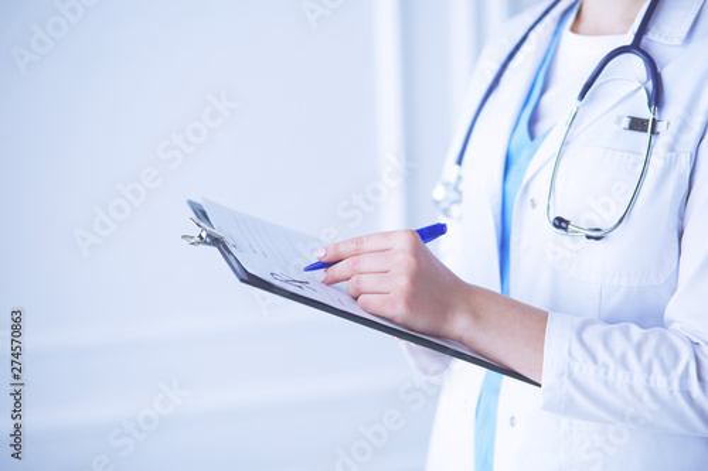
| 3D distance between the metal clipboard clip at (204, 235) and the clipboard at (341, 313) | 5 in |
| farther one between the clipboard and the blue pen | the blue pen |
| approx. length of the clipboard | 11 in |
